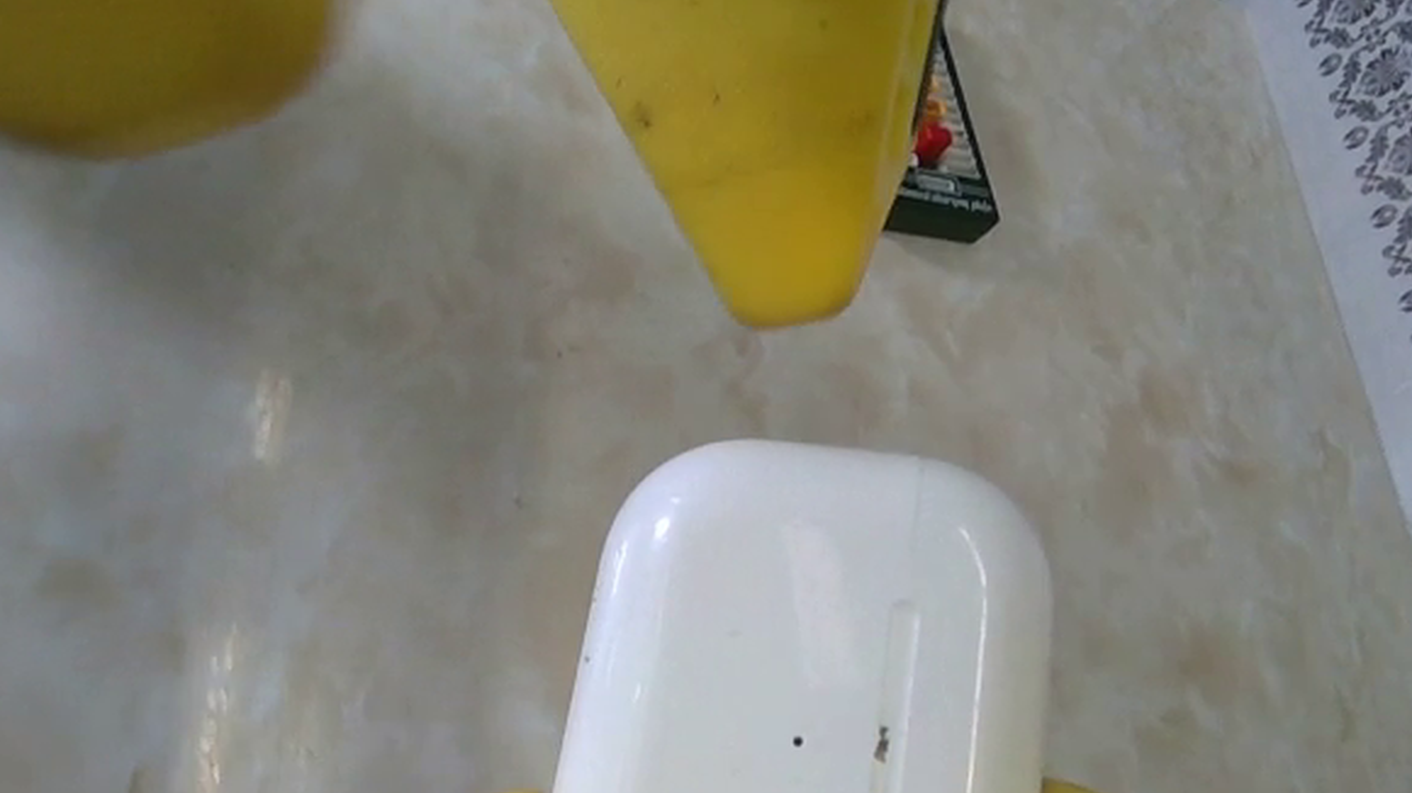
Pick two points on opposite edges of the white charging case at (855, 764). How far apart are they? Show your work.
Real size ≈ 4.2 cm
Edge pixels: (562, 741), (1040, 780)
Size in the image = √((1040 − 562)² + (780 − 741)²) = 480 px
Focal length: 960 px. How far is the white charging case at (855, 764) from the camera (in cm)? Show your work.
Depth = focal length × real size ÷ size in the image = 960 × 4.2 ÷ 480 = 8.4 cm
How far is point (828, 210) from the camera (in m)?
0.12
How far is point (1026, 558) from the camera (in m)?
0.09
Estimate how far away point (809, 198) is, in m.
0.12
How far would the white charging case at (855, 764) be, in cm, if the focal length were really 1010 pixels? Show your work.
Depth = focal length × real size ÷ size in the image = 1010 × 4.2 ÷ 480 = 8.8 cm
